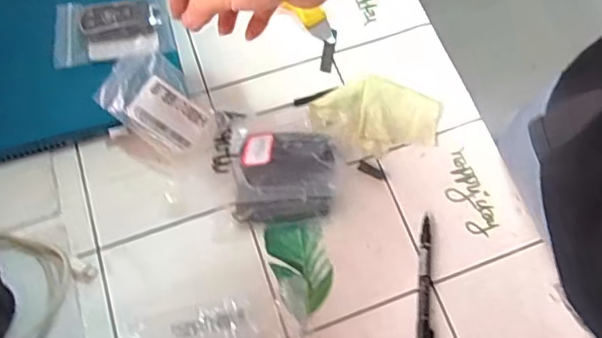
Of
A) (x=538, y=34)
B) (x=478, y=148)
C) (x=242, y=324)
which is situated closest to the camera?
(x=242, y=324)

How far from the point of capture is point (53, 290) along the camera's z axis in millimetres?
444

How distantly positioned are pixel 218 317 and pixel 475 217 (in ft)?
0.716

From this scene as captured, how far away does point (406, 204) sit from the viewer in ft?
1.514

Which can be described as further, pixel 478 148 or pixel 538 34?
pixel 538 34

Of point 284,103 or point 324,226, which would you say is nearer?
point 324,226

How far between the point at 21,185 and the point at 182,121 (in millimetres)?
141

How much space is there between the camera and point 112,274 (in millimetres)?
451

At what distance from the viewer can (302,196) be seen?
450mm

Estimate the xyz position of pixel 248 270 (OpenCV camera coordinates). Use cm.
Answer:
(-4.0, 7.9, 44.7)

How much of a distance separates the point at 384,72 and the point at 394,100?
0.032m

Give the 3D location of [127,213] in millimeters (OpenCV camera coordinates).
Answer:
(-140, 36, 473)

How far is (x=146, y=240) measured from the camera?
462mm

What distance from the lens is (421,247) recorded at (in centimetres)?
44.2

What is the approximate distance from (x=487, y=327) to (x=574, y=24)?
33.7 cm

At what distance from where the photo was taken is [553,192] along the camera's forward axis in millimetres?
320

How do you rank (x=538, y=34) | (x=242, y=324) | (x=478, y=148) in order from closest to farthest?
(x=242, y=324)
(x=478, y=148)
(x=538, y=34)

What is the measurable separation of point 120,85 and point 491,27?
378mm

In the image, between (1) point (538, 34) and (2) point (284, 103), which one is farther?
(1) point (538, 34)

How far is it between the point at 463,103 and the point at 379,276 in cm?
17.4

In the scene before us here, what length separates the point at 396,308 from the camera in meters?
0.428

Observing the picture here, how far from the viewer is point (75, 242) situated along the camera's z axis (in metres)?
0.462

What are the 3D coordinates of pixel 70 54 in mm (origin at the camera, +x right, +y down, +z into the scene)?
(-192, -96, 488)
